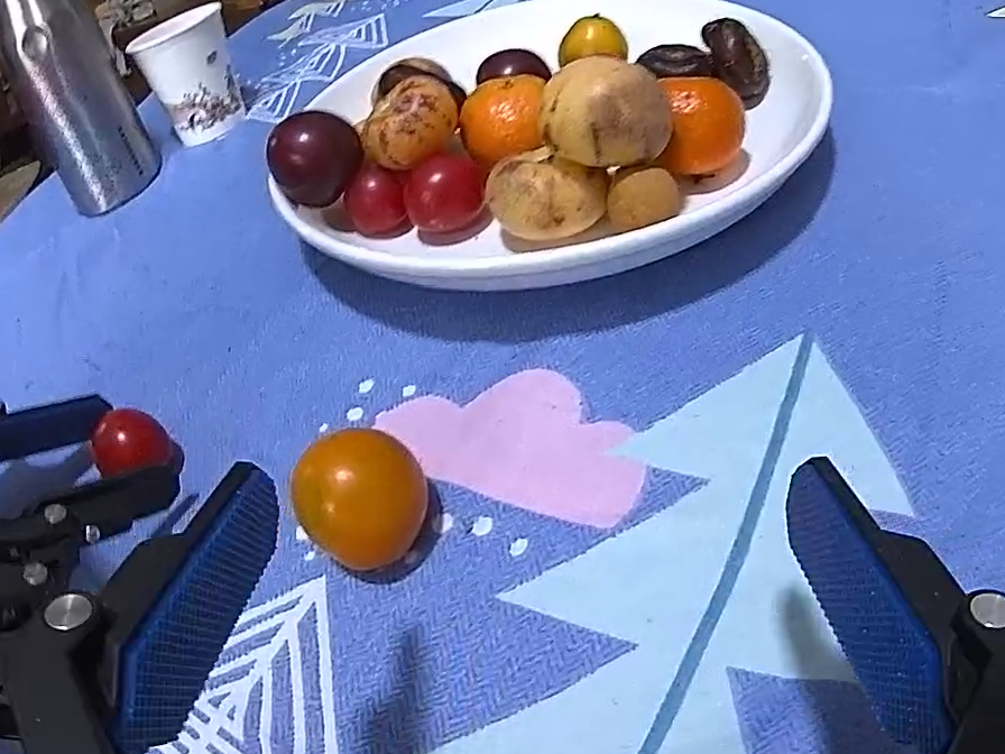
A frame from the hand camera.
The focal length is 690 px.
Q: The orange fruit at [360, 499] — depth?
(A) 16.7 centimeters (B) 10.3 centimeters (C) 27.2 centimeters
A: A
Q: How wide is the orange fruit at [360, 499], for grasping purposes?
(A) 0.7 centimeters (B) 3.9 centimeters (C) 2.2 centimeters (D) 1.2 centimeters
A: B
